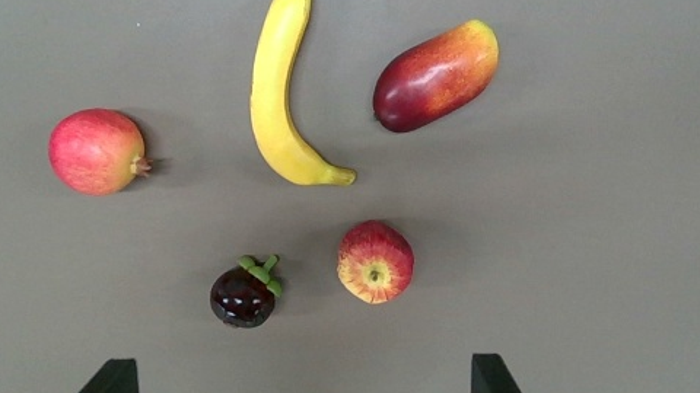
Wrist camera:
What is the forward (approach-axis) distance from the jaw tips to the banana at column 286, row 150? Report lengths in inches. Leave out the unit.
13.6
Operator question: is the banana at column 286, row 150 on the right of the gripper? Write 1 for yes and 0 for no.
0
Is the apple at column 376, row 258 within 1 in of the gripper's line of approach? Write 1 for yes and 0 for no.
0
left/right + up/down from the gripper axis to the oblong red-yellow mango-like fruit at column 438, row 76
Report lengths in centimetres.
right by 8.7 and up by 10.1
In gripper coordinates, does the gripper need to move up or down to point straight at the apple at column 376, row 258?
down
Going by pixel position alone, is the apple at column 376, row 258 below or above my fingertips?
above
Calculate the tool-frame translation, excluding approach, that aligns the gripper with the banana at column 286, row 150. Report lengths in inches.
left by 1.6 and up by 1.5
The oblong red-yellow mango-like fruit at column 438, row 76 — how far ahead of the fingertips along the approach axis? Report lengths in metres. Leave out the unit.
0.313
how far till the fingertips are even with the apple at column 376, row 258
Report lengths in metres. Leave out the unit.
0.342
